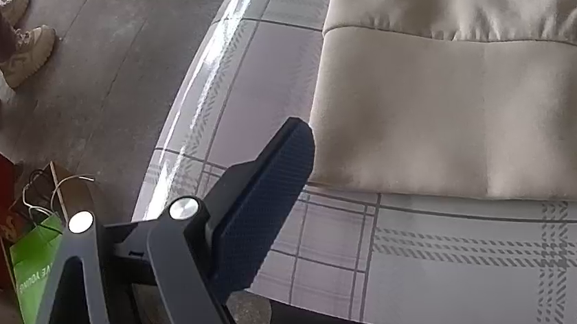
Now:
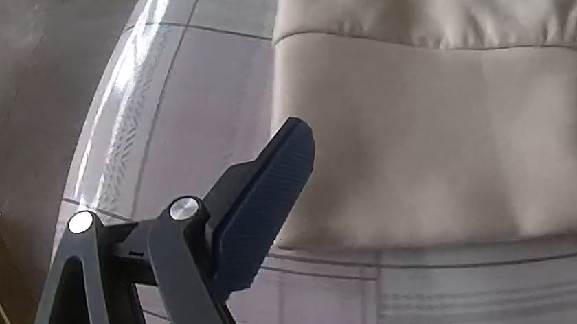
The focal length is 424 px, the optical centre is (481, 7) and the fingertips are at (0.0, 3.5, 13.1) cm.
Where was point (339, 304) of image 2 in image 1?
[343, 231]
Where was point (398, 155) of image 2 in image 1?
[404, 123]
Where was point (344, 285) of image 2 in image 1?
[350, 217]
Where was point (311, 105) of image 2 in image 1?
[342, 82]
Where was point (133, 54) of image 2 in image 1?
[218, 42]
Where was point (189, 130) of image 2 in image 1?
[255, 98]
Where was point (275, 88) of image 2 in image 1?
[319, 69]
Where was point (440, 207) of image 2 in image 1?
[430, 166]
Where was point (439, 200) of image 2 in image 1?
[430, 161]
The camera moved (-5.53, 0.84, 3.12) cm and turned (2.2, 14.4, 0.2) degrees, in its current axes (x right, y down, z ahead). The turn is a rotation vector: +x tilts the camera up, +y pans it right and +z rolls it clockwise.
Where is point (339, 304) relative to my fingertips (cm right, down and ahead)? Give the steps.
Same point in image 1: (343, 231)
Lens distortion: noticeable, but triangulation still works here
Corrected for the turn = (343, 231) rotated by (-2.2, -14.4, -0.2) degrees = (207, 284)
Disparity in x = 207 - 339 = -132 px
Pixels from centre = 207 - 481 = -274 px
Depth = (focal length × move right - pixels from centre × move ahead) / disparity = (424 × (-5.53) - (-274) × 3.12) / (-132) = (-2344.72 - (-854.88)) / (-132) = -1489.84 / (-132) = 11.3 cm
Right of the camera ≈ -4.9 cm
Down from the camera ≈ 10.3 cm
From the fingertips = (right, down, depth) - fingertips = (-4.9, 10.3, 11.3) - (0.0, 3.5, 13.1) = (-4.9, 6.8, -1.8) cm
Between the fingers? no
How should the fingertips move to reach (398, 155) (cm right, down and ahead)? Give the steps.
Same point in image 1: (404, 123)
Lens distortion: small
Corrected for the turn = (404, 123) rotated by (-2.2, -14.4, -0.2) degrees = (285, 152)
Disparity in x = 285 - 398 = -113 px
Pixels from centre = 285 - 481 = -196 px
Depth = (focal length × move right - pixels from centre × move ahead) / disparity = (424 × (-5.53) - (-196) × 3.12) / (-113) = (-2344.72 - (-611.52)) / (-113) = -1733.2 / (-113) = 15.3 cm
Right of the camera ≈ -3.2 cm
Down from the camera ≈ 5.7 cm
From the fingertips = (right, down, depth) - fingertips = (-3.2, 5.7, 15.3) - (0.0, 3.5, 13.1) = (-3.2, 2.2, 2.2) cm
Between the fingers? no
